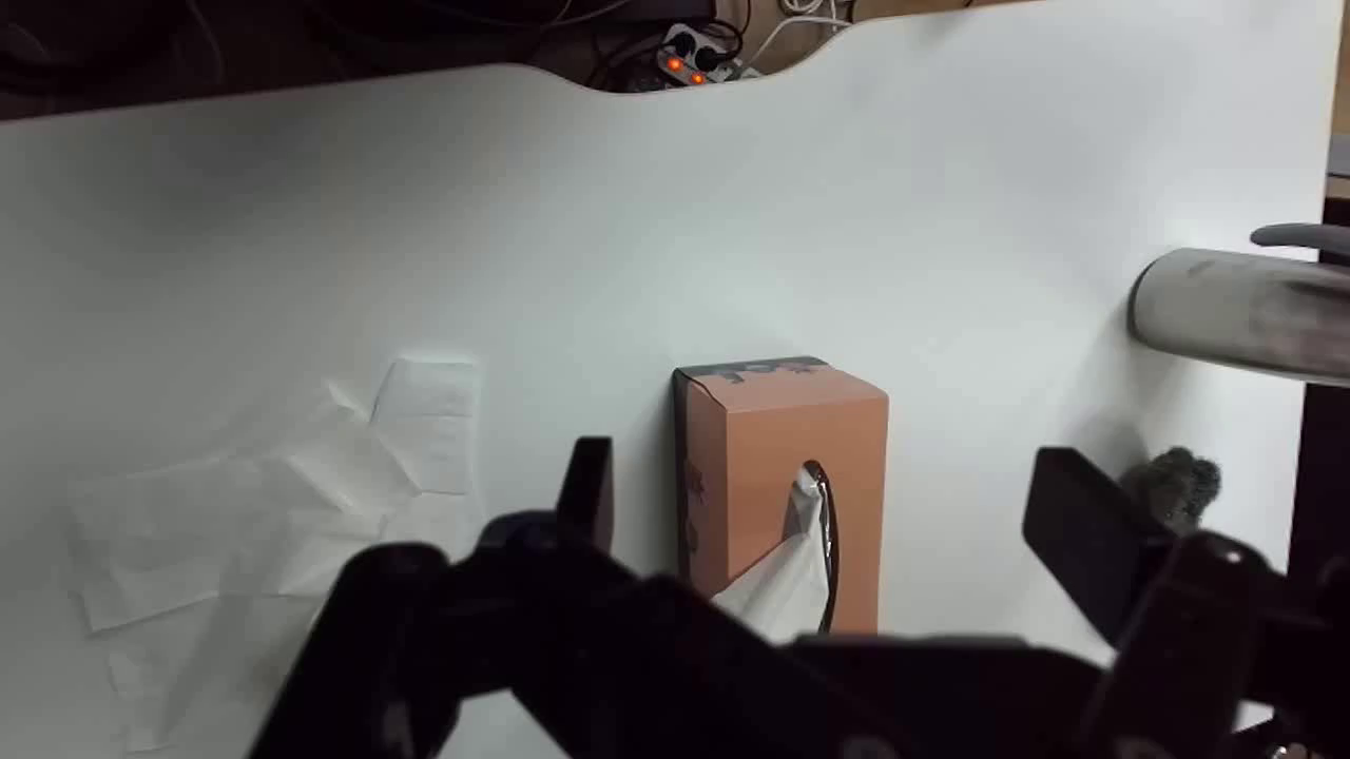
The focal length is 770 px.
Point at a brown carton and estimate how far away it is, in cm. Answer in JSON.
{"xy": [775, 414], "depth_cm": 49.3}
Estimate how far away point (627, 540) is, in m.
0.619
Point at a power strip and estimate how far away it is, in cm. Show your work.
Pixel: (687, 49)
Opposite edges: (663, 42), (725, 79)
Size in pixels = √((725 − 663)² + (79 − 42)²) = 72 px
True size ≈ 5.2 cm
Distance from the camera = focal length × true size / size in pixels = 770 × 5.2 / 72 = 55.6 cm
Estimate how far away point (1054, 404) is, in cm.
70.5
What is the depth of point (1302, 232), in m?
0.593
